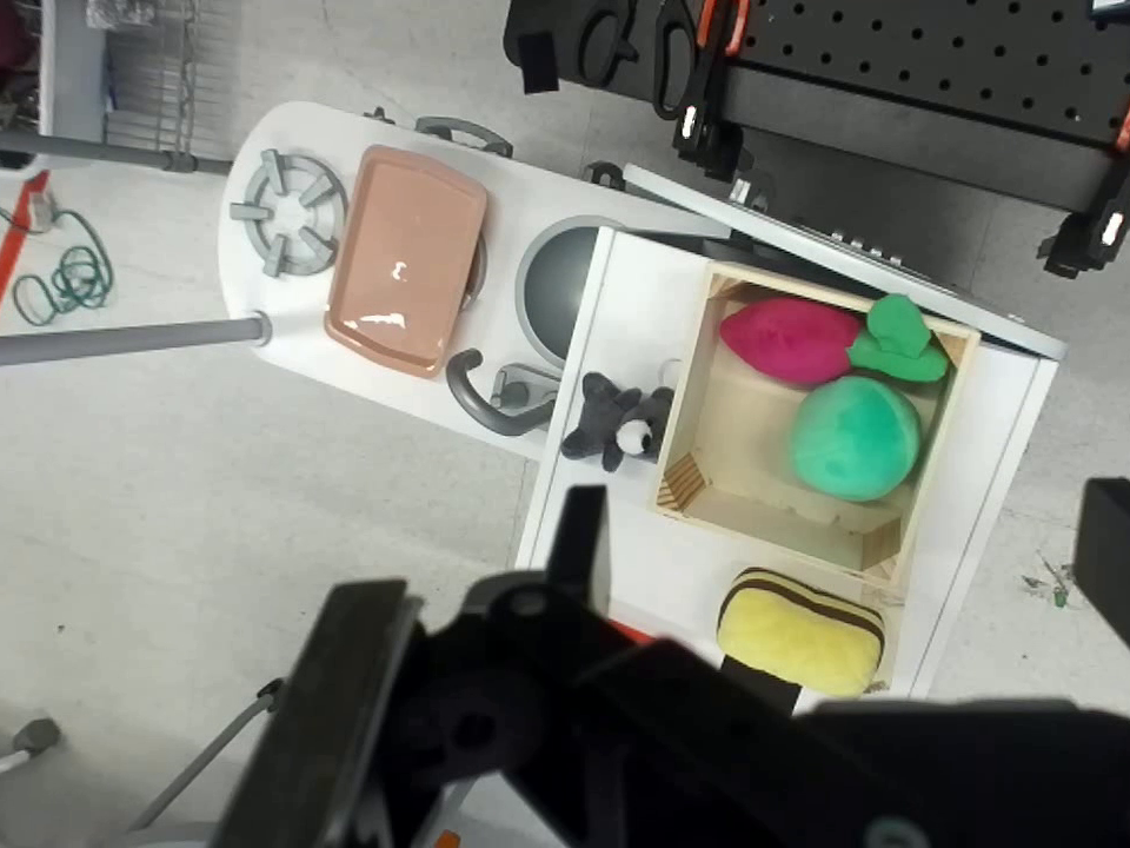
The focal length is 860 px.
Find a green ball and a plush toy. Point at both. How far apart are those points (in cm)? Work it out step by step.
Green ball: at (856, 438), depth ≈ 41.2 cm
Plush toy: at (803, 641), depth ≈ 45.4 cm
Difference across the image ≈ 10.9 cm
Depth difference = 45.4 - 41.2 = 4.2 cm
Total distance = √(difference across the image² + depth difference²) = √(10.9² + 4.2²) = 11.7 cm
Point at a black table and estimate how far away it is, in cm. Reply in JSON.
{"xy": [945, 145], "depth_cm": 55.6}
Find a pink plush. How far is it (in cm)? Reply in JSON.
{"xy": [791, 340], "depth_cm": 41.9}
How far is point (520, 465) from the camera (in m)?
1.477
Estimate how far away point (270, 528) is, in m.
1.655
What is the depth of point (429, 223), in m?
0.916
